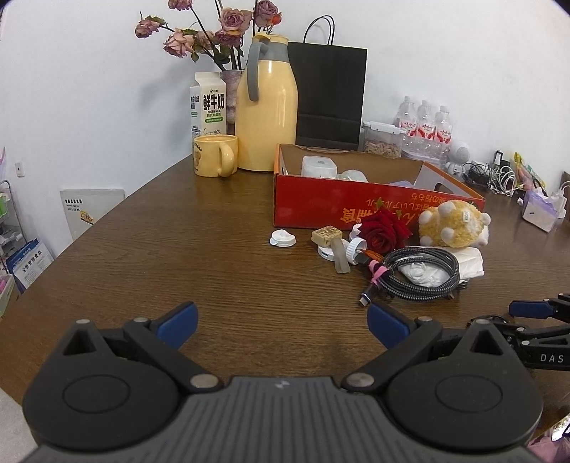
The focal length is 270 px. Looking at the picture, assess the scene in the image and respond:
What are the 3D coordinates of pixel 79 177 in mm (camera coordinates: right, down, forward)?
(-870, -261, 872)

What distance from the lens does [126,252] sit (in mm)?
284

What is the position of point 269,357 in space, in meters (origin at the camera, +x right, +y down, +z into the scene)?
(-0.010, 0.088, 0.182)

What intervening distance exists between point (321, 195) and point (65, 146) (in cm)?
114.5

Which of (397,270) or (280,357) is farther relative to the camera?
(397,270)

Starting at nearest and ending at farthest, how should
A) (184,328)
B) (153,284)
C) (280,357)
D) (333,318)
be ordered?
(184,328) < (280,357) < (333,318) < (153,284)

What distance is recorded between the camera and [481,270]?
0.230m

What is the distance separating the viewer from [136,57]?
2.119 feet

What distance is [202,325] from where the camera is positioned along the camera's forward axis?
8.01 inches

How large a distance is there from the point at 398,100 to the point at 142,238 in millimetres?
775

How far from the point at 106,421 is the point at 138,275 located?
0.242m

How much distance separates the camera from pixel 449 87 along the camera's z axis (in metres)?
0.630

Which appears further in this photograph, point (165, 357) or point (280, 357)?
point (280, 357)

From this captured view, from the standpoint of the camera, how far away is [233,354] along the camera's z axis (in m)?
0.182

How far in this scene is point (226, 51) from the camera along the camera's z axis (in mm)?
548

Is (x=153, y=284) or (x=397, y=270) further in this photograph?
(x=397, y=270)

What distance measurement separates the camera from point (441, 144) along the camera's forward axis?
680mm

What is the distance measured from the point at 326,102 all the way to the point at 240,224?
45.1 cm

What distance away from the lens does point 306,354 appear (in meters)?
0.186

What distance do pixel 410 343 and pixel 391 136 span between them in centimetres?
66.1

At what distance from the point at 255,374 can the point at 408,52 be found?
0.880 meters

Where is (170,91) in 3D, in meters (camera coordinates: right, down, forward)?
(-0.368, -0.477, 0.714)

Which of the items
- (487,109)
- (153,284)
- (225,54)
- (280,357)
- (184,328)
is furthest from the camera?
(487,109)
